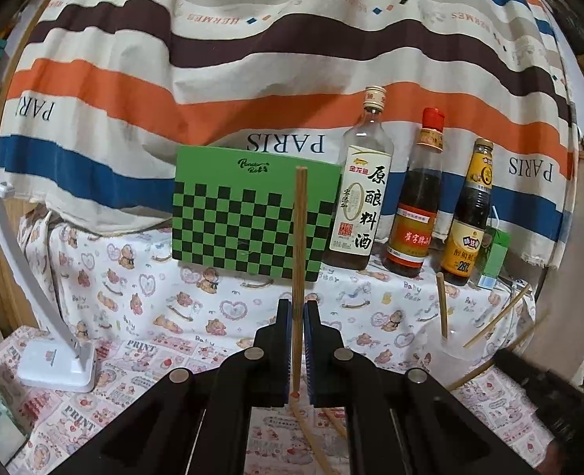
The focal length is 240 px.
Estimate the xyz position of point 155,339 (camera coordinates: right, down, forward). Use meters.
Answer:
(-0.208, 0.153, 0.300)

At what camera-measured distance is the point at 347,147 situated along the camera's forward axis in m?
0.284

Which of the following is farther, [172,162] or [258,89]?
[172,162]

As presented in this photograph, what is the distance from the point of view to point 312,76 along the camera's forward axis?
28.6 cm

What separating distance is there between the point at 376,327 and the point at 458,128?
337 mm

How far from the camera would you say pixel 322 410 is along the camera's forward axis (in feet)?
0.779

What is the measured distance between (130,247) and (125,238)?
0.020 metres

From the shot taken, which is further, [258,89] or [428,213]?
[428,213]

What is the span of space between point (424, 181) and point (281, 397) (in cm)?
32.7

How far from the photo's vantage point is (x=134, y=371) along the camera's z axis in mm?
232

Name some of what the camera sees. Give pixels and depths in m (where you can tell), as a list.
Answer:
- bear-print cloth [146, 281]: 0.288 m
- upright chopstick [300, 233]
- green checkered box [252, 218]: 0.247 m

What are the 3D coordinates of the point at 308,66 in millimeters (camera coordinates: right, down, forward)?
(22, -236, 271)

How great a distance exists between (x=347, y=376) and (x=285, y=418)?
0.224 metres

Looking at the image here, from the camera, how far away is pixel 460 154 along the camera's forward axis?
298 mm

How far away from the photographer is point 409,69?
0.266m

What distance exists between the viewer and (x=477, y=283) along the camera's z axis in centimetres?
33.1

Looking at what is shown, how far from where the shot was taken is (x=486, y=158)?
0.896 ft
